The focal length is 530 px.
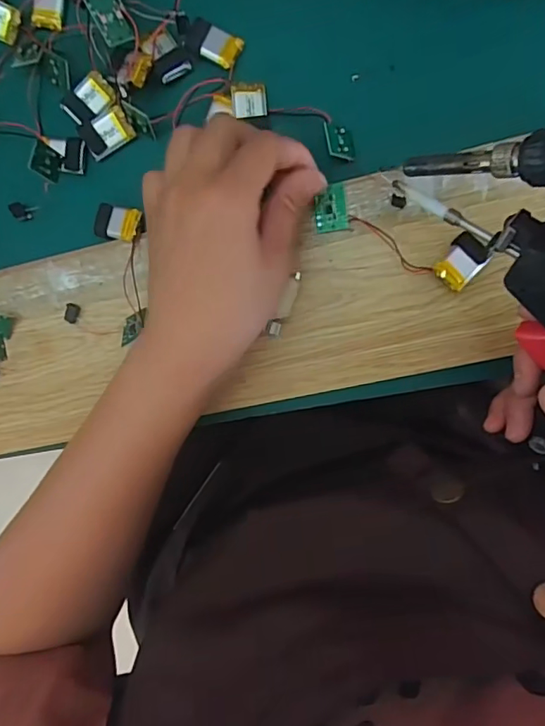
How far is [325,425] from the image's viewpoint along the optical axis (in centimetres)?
44.6

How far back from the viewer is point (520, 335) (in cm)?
25.6

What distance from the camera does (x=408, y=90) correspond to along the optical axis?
31.2cm

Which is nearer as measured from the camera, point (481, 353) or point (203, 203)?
point (203, 203)

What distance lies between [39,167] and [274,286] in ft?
0.552

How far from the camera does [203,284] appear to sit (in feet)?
0.827

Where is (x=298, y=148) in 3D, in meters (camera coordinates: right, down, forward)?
(0.014, -0.110, 0.271)

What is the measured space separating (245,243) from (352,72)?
0.143 metres

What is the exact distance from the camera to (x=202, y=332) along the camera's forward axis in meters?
0.256

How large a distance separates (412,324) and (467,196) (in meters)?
0.078

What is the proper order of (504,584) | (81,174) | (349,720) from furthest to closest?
(81,174) > (504,584) > (349,720)

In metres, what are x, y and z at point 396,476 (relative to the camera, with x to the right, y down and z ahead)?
(0.072, 0.066, 0.305)

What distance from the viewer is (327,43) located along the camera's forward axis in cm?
31.2

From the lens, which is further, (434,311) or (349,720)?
(434,311)

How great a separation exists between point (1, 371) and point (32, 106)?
0.559 feet

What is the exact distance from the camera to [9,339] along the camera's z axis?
344mm

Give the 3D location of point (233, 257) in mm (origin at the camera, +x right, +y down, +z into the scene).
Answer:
(-19, -51, 253)

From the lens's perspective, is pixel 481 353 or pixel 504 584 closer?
pixel 504 584

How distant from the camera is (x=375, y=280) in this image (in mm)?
312

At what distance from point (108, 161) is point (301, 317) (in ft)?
0.522

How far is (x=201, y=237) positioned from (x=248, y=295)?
36 mm

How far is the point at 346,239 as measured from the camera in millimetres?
310

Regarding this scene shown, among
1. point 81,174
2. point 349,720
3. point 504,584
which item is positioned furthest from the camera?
point 81,174
